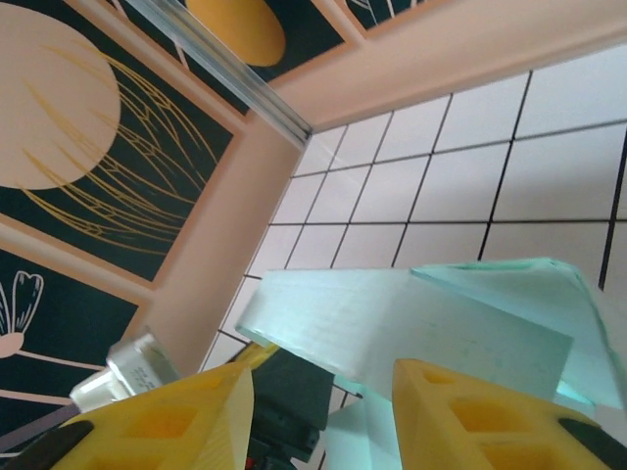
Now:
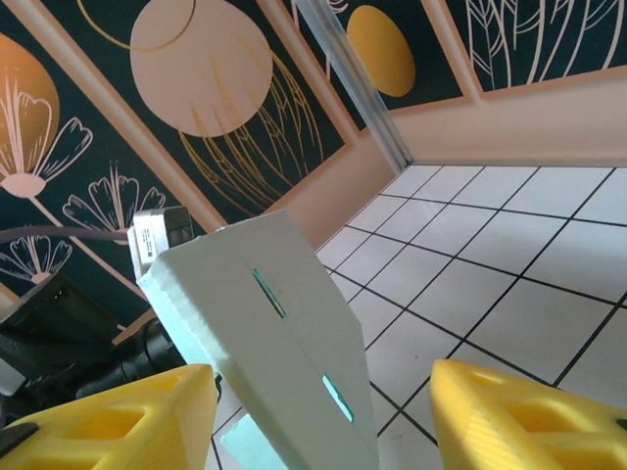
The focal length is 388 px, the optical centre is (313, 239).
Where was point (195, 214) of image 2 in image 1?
[94, 283]
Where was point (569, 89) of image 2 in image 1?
[459, 1]
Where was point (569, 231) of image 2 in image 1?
[517, 154]
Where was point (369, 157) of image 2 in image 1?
[265, 140]
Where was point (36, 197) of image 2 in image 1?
out of view
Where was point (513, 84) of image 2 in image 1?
[397, 11]
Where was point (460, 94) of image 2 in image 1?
[341, 40]
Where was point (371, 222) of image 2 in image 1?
[297, 212]
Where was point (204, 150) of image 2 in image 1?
[67, 201]
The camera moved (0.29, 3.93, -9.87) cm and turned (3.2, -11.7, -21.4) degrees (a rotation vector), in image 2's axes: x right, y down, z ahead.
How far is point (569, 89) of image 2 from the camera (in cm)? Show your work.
Same point in image 1: (459, 1)
Lens distortion: small
With the camera's turn undone = (459, 1) rotated by (-3.2, 11.7, 21.4) degrees = (635, 92)
Parallax in x = 635 - 569 = 66 px
Pixels from centre = 635 - 313 = 322 px
Depth = (focal length * move right - pixels from centre * move ahead) / parallax = (388 * 0.29 - 322 * (-9.87)) / 66 = (112.52 - (-3178.14)) / 66 = 3290.66 / 66 = 49.9 cm
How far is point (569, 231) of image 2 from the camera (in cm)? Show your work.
Same point in image 1: (517, 154)
Lens distortion: small
With the camera's turn undone = (517, 154) rotated by (-3.2, 11.7, 21.4) degrees = (645, 273)
Parallax in x = 645 - 569 = 76 px
Pixels from centre = 645 - 313 = 332 px
Depth = (focal length * move right - pixels from centre * move ahead) / parallax = (388 * 0.29 - 332 * (-9.87)) / 76 = (112.52 - (-3276.84)) / 76 = 3389.36 / 76 = 44.6 cm
